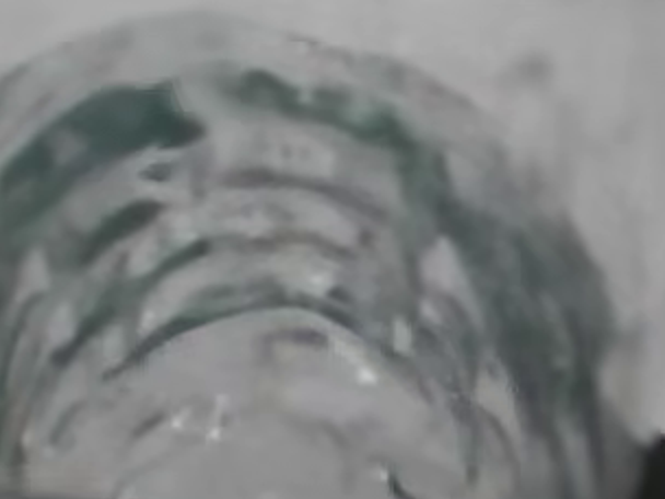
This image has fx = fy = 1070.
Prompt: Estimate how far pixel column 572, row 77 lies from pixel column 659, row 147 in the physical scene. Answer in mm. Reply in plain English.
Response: I get 39 millimetres.

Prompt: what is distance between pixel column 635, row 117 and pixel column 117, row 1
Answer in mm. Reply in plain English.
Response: roughly 191 millimetres

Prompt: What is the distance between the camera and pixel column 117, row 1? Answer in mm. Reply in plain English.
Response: Estimated at 371 millimetres.

